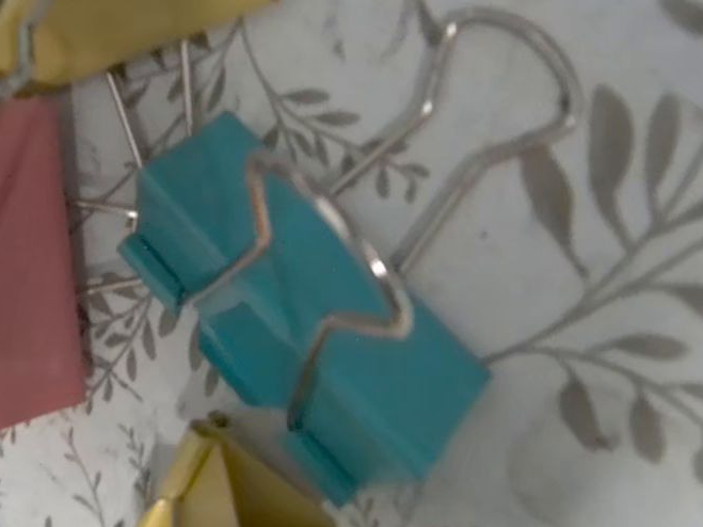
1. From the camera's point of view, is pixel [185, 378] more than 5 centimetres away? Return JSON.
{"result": true}
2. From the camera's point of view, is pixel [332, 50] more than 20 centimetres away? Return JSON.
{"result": false}
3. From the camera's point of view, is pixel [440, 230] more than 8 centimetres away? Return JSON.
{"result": true}
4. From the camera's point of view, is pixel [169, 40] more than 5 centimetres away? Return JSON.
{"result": true}
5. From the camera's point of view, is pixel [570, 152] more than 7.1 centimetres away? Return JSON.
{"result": true}
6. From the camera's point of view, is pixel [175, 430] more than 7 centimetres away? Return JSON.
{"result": true}
